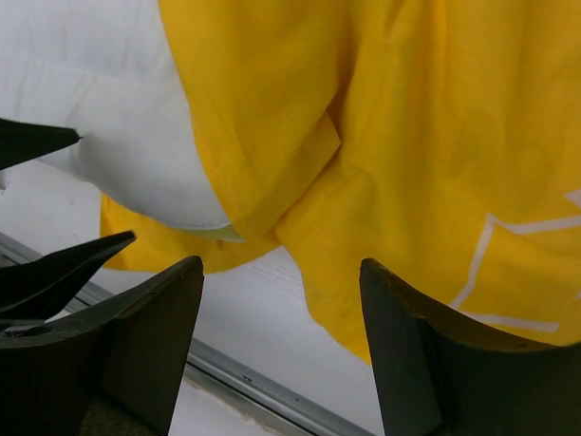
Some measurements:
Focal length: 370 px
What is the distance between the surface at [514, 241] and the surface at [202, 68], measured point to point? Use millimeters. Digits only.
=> 230
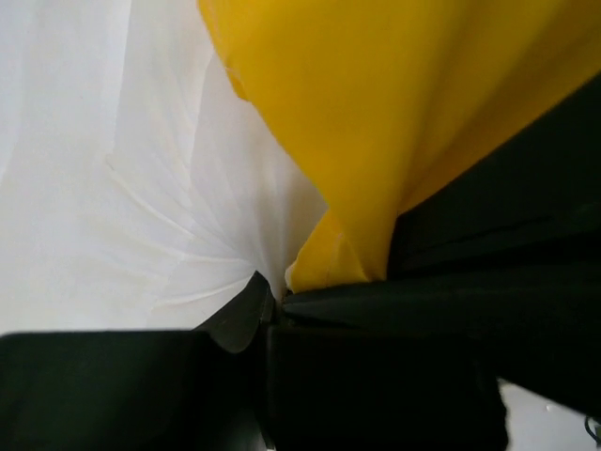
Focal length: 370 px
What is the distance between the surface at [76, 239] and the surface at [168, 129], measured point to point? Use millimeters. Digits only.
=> 107
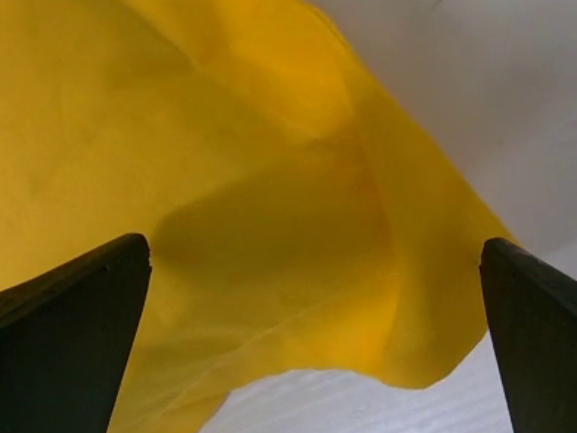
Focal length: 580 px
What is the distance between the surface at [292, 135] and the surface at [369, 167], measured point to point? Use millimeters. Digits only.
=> 24
